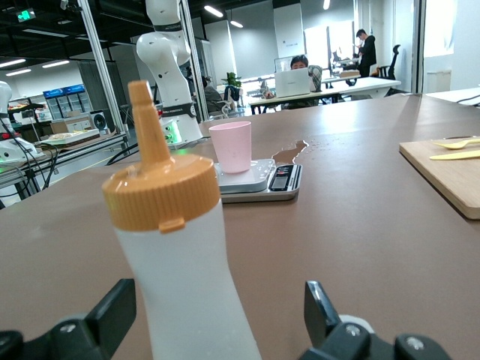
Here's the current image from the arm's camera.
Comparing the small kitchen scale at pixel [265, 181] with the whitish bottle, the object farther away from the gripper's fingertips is the small kitchen scale.
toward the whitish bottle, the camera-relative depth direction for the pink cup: closer
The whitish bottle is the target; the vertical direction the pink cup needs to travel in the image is down.
